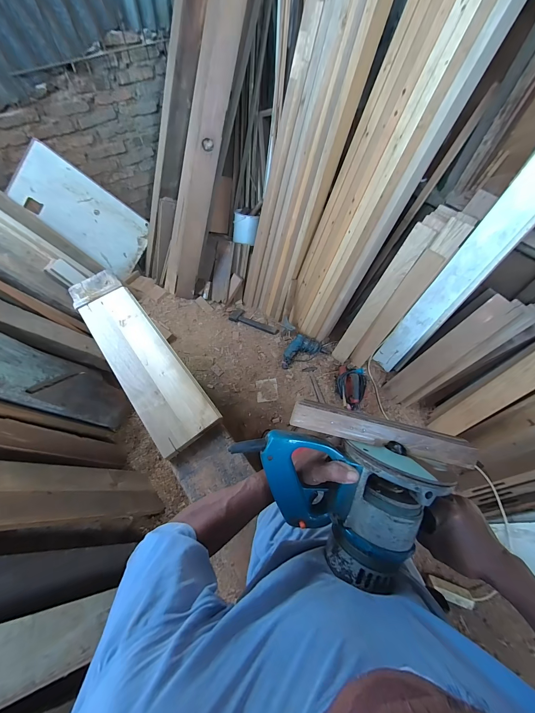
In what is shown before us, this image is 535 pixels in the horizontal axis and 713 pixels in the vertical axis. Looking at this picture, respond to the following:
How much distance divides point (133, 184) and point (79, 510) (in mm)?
1767

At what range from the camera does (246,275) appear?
174.0cm

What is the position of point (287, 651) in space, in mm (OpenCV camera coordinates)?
(16, 232, 209)

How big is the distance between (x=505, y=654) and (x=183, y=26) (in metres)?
2.93

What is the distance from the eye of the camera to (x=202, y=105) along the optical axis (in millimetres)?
1249

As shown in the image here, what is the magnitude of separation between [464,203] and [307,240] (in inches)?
27.28

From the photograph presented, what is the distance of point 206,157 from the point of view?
1.35 metres

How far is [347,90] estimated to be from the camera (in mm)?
946

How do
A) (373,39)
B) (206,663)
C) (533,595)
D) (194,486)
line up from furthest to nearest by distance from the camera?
(373,39)
(194,486)
(533,595)
(206,663)

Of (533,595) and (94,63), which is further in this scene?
(94,63)

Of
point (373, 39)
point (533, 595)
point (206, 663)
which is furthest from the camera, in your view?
point (373, 39)

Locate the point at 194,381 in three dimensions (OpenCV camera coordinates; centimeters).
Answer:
(-22.8, 7.9, 82.6)

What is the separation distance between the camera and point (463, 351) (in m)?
1.24

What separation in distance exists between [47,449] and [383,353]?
5.316ft

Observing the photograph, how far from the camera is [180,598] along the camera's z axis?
0.812 ft

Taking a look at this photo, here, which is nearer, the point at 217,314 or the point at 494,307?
the point at 494,307

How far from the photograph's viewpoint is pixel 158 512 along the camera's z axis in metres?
1.06

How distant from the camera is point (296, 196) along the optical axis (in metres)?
1.27

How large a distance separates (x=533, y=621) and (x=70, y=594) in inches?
38.79

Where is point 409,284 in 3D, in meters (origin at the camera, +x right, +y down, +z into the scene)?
(0.671, -0.341, 1.253)

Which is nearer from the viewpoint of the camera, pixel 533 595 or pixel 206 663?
pixel 206 663

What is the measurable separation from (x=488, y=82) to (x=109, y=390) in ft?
6.41

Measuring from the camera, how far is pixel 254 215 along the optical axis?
166.1 centimetres
